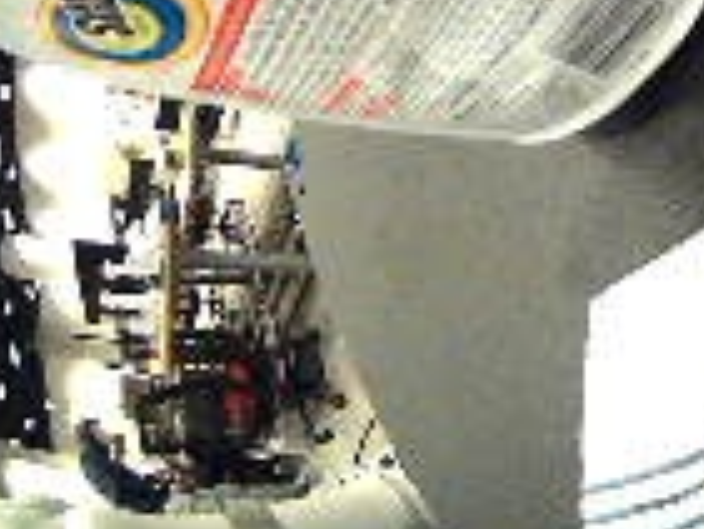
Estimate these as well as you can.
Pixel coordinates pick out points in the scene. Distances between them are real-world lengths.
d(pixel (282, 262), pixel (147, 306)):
0.76 m.
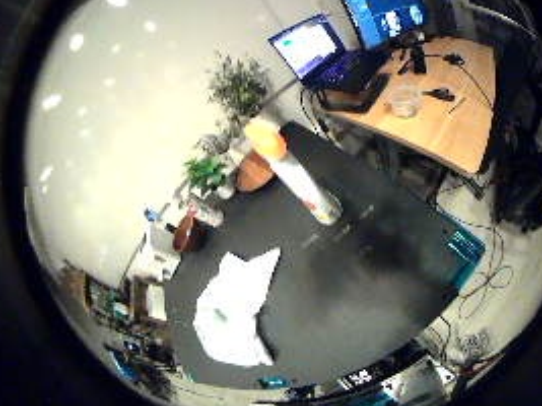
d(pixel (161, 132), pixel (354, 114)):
0.89 m.
